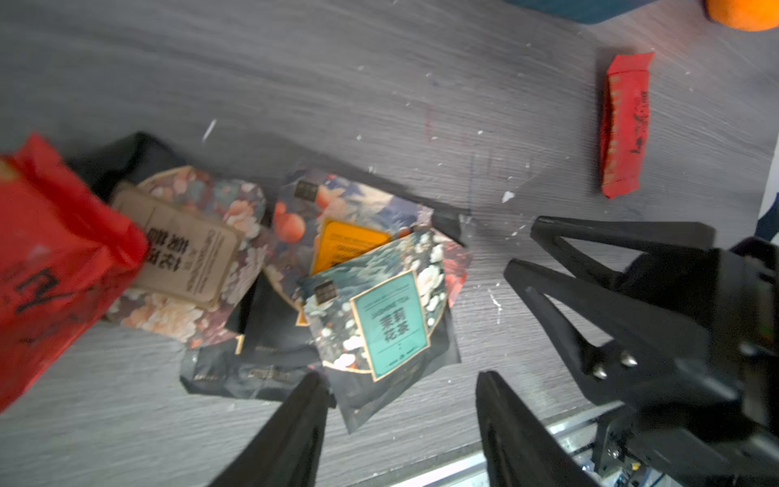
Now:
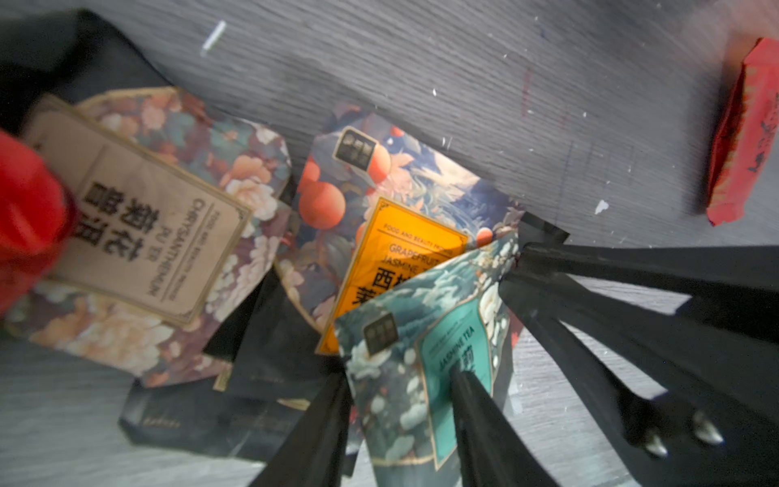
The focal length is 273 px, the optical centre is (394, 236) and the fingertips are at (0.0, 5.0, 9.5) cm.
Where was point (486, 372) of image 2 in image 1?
[420, 327]
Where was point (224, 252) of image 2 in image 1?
[229, 260]
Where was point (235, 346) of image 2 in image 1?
[242, 322]
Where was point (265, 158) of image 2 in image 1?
[249, 200]
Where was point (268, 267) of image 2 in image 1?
[259, 268]
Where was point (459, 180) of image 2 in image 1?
[378, 199]
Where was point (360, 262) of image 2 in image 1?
[319, 260]
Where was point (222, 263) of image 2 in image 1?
[228, 267]
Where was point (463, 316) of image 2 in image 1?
[398, 288]
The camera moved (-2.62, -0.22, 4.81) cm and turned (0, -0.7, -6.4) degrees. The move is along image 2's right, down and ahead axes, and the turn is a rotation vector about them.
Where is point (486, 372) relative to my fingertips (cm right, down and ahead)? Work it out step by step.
Same point in image 1: (420, 327)
Lens distortion: small
With the camera's turn undone = (420, 327) rotated by (0, 0.7, 6.4) degrees = (413, 330)
Disparity in x = 413 - 486 = -73 px
Pixels from centre = 413 - 394 = 19 px
Depth = (focal length · move right - pixels from centre · move ahead) / disparity = (273 · (-2.62) - 19 · 4.81) / (-73) = (-715.26 - 91.39) / (-73) = -806.65 / (-73) = 11.0 cm
Right of the camera ≈ 3.7 cm
Down from the camera ≈ 5.1 cm
From the fingertips = (right, down, depth) - fingertips = (3.7, 5.1, 11.0) - (0.0, 5.0, 9.5) = (3.7, 0.1, 1.5) cm
Between the fingers? maybe
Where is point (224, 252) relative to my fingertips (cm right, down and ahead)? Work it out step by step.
Same point in image 1: (229, 260)
Lens distortion: small, but non-square pixels can throw off triangulation
Depth ≈ 7.5 cm
Right of the camera = (x - centre x) · depth / focal length = (224 - 394) · 7.5 / 273 = -4.7 cm
Down from the camera = (y - centre y) · depth / focal length = (252 - 236) · 7.5 / 273 = 0.4 cm
From the fingertips = (right, down, depth) - fingertips = (-4.7, 0.4, 7.5) - (0.0, 5.0, 9.5) = (-4.7, -4.6, -2.0) cm
Between the fingers? no
